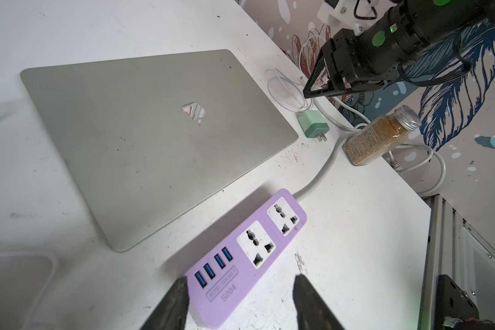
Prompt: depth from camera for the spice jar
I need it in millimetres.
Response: 339 mm.

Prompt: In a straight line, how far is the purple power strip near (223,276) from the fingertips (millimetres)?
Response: 94 mm.

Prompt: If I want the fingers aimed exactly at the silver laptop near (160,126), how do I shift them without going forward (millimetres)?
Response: Left by 95 mm; up by 20 mm.

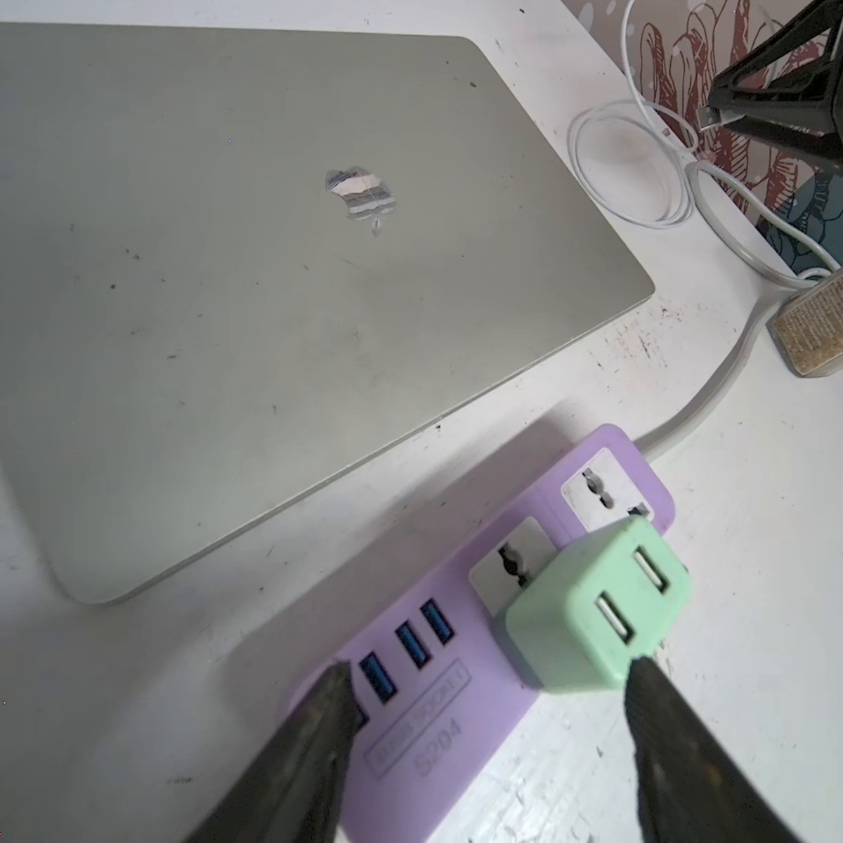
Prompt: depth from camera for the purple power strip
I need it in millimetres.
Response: 129 mm.

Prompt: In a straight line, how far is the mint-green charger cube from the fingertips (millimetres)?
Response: 33 mm.

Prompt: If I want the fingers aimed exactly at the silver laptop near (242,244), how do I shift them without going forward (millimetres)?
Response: Left by 96 mm; up by 60 mm.

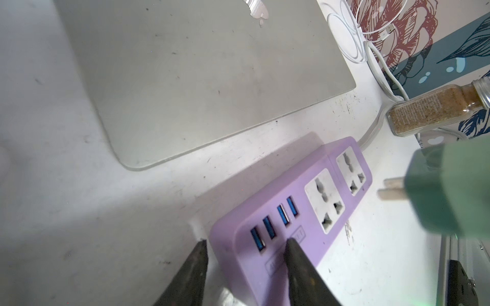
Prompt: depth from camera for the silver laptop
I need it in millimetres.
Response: 116 mm.

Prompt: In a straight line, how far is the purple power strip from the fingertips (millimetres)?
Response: 12 mm.

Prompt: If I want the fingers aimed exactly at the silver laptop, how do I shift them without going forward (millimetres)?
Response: Left by 34 mm; up by 80 mm.

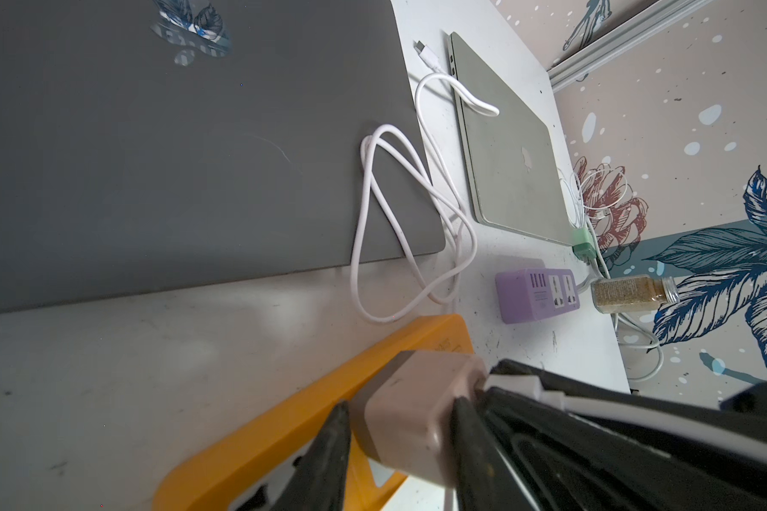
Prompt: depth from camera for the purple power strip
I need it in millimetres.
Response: 278 mm.

